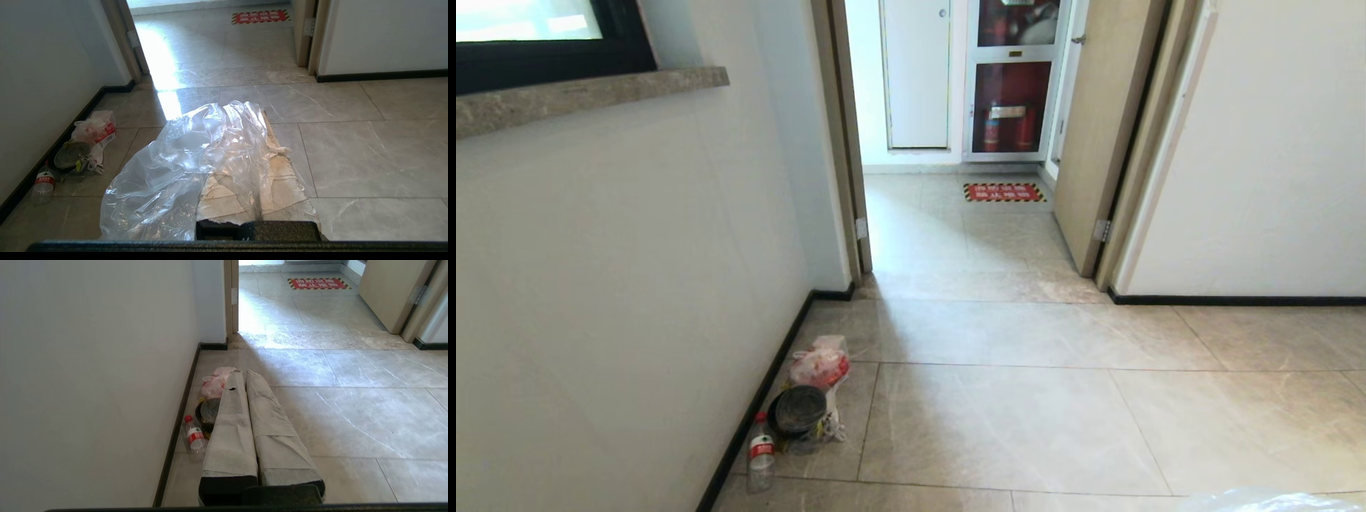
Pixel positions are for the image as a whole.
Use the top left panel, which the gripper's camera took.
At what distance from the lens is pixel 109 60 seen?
4.423 feet

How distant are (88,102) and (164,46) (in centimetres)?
92.9

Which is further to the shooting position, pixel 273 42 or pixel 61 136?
pixel 273 42

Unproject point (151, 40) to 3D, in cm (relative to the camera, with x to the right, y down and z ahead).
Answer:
(-70.2, -83.2, 217.2)

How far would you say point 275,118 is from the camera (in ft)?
3.755

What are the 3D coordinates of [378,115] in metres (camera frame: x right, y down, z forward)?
(0.747, -0.057, 1.093)

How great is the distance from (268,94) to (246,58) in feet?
1.671

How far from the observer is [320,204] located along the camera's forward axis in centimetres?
78.5

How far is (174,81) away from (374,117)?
1.179 m

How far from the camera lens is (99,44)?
4.222ft

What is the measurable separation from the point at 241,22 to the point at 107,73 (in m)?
1.507

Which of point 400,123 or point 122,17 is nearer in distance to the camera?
point 400,123

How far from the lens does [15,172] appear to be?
91.3 centimetres

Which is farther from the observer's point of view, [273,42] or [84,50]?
[273,42]

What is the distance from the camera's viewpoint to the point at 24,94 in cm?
94.8

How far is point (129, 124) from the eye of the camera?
121.9 centimetres

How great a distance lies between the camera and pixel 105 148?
3.593 ft
